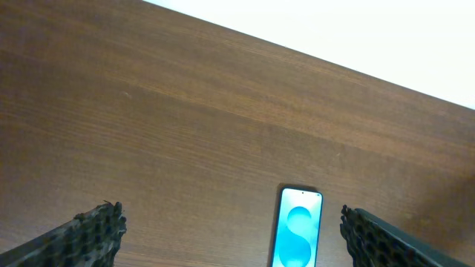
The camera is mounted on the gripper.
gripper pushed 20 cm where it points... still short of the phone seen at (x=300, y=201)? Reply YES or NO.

YES

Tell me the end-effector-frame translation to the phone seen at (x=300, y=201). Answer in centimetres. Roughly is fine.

right by 11, down by 21, forward by 25

